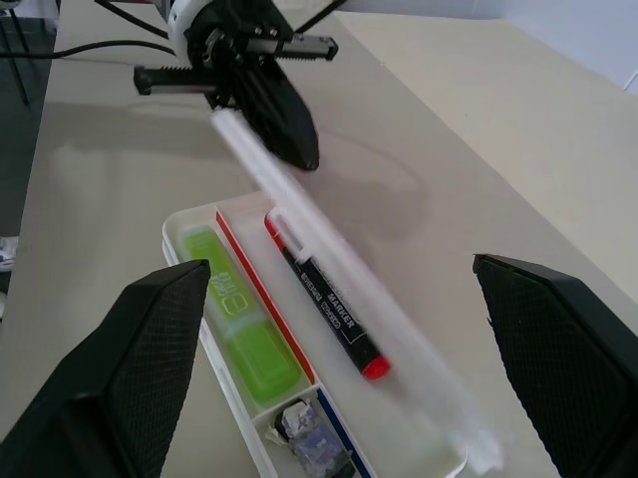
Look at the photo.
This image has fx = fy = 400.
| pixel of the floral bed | Can't see any floral bed. |
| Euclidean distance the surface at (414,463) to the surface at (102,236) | 8.9 in. |
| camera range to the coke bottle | Not in view. |
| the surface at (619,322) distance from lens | 2.6 in. |
